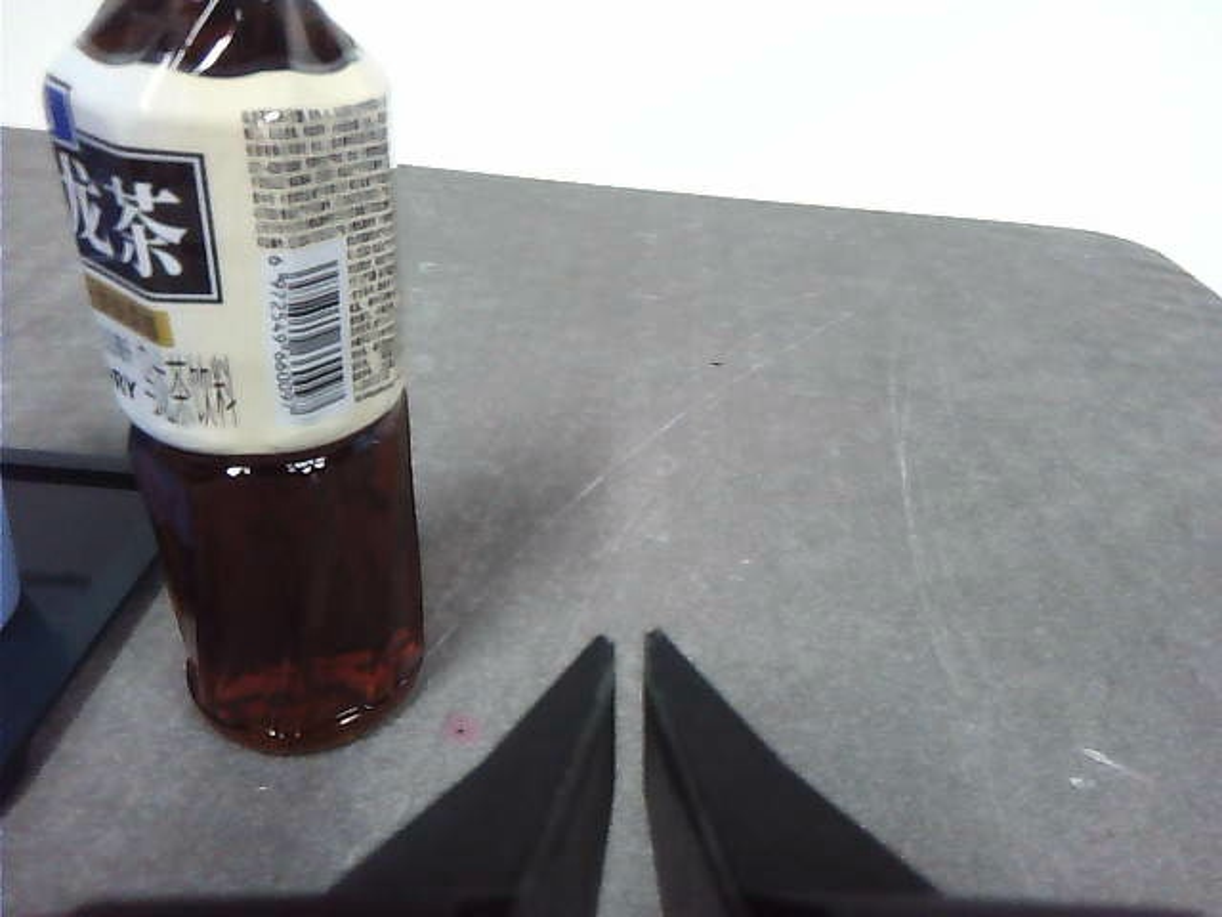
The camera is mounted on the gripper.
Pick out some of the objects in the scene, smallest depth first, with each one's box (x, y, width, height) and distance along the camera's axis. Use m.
1. brown tea bottle: [46, 0, 376, 753]; 0.149 m
2. light blue object: [0, 483, 21, 144]; 0.255 m
3. black tray: [0, 449, 157, 344]; 0.291 m

